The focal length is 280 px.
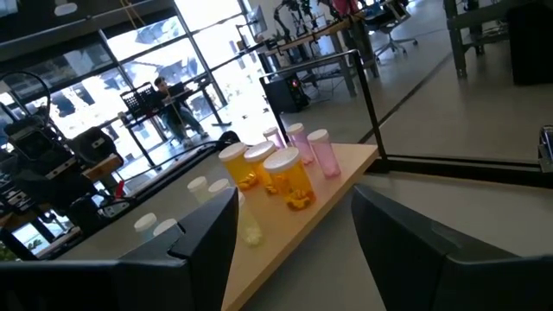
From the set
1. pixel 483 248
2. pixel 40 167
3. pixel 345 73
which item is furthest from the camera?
pixel 345 73

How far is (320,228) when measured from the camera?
35.9 centimetres

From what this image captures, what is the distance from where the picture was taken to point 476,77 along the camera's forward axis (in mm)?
2567

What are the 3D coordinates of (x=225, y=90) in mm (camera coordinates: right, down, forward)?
(-655, -911, 3924)

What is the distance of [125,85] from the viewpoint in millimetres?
3315

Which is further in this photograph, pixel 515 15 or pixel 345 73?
pixel 345 73

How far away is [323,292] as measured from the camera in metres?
0.278

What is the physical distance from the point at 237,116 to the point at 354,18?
1945 millimetres

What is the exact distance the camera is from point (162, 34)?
3491mm

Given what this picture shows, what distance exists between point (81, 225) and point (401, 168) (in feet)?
2.207

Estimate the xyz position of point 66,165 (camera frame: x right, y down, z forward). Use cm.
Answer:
(-37.9, 1.8, 51.4)

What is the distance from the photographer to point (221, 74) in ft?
12.698

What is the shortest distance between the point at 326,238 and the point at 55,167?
1.614ft

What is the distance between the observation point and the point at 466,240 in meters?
0.066

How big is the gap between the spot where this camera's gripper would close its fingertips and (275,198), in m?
0.275

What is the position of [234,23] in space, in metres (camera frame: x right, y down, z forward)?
(-0.514, -1.805, 3.840)

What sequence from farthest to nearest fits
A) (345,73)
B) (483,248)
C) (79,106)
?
(345,73), (79,106), (483,248)

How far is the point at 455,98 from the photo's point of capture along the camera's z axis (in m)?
2.378

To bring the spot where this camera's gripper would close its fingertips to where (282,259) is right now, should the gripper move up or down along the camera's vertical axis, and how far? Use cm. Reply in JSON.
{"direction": "down", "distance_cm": 9.0}

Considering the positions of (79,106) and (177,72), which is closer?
(79,106)

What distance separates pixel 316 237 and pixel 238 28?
3903 mm

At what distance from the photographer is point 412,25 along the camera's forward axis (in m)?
4.180

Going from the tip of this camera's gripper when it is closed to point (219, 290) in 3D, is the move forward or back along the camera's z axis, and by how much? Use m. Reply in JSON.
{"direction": "back", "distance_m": 0.030}

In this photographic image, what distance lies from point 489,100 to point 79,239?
103.77 inches

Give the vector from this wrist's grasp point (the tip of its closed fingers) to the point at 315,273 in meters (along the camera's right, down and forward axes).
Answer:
(0.036, 0.108, 0.193)

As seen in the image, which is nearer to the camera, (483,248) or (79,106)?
(483,248)

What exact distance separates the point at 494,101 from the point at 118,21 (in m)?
3.833
